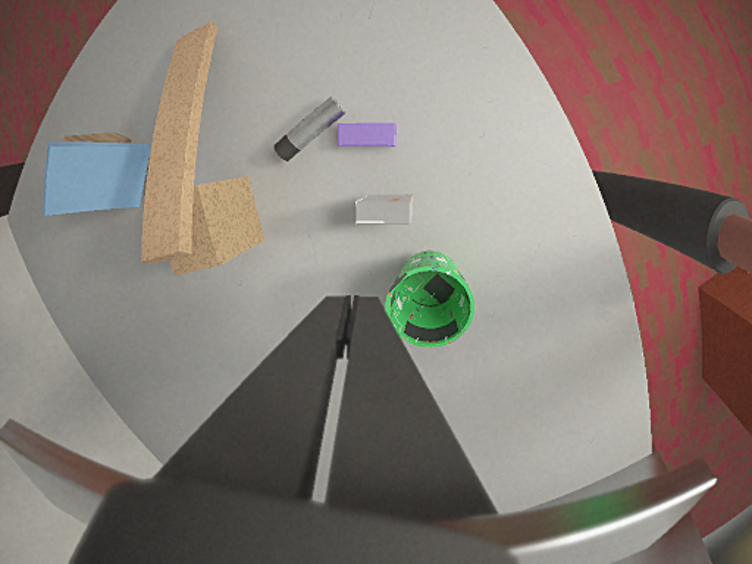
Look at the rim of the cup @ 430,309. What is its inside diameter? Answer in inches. ~2.5 inches
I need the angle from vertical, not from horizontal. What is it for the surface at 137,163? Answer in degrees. ~20°
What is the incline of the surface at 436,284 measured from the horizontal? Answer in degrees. ~0°
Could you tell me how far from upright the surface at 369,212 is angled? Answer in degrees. ~90°
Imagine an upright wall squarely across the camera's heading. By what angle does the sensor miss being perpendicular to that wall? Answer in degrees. ~23°
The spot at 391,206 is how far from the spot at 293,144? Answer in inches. ~4.3 inches
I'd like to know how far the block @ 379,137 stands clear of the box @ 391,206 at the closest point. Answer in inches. ~1.7 inches
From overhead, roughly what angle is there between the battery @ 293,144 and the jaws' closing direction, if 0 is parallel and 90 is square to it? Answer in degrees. ~37°
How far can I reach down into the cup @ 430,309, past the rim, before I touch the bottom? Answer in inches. ~2.5 inches
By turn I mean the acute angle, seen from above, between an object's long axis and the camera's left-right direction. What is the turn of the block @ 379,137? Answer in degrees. ~1°
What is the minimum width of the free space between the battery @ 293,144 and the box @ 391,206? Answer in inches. ~2.8 inches
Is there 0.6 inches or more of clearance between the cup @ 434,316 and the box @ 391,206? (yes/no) yes
